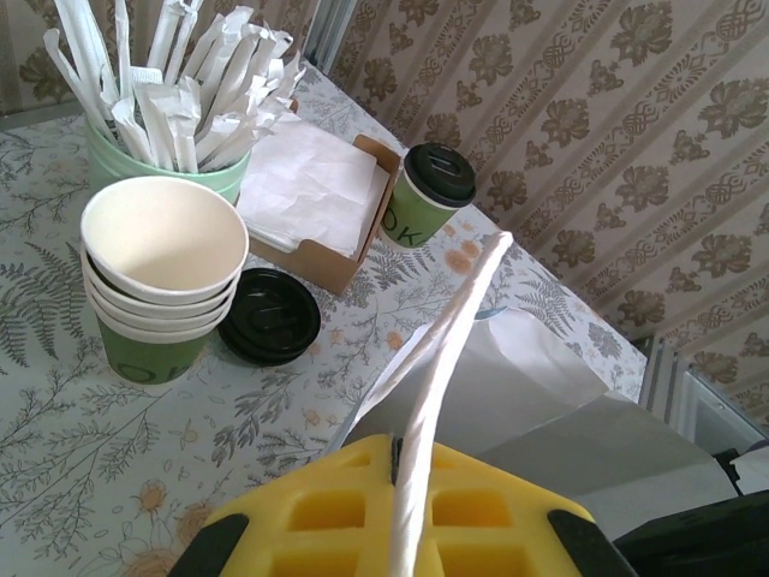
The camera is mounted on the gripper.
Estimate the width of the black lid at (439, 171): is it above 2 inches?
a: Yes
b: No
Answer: a: Yes
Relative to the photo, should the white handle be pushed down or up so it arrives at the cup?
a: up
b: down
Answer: a: up
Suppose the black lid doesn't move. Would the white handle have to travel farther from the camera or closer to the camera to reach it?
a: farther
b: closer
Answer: a: farther
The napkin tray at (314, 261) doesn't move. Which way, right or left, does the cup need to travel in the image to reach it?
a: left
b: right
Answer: b: right
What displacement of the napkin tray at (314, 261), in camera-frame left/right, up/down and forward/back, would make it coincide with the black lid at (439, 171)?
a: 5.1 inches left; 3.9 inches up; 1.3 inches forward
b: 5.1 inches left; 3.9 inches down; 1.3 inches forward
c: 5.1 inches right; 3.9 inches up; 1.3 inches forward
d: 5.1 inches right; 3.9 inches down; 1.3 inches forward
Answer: c: 5.1 inches right; 3.9 inches up; 1.3 inches forward
